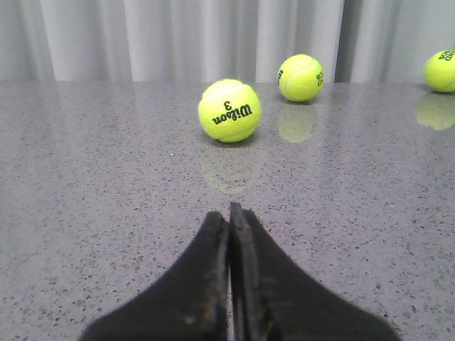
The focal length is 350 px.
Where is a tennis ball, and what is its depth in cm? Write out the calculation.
Location: (229, 104)
Edge pixels: (229, 79), (229, 142)
Apparent span = 142 - 79 = 63 px
Real span ≈ 6.8 cm
Depth = focal length · real span / apparent span = 350 · 6.8 / 63 = 37.8 cm
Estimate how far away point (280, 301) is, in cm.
6.5
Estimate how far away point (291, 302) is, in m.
0.065
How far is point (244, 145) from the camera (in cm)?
38.3
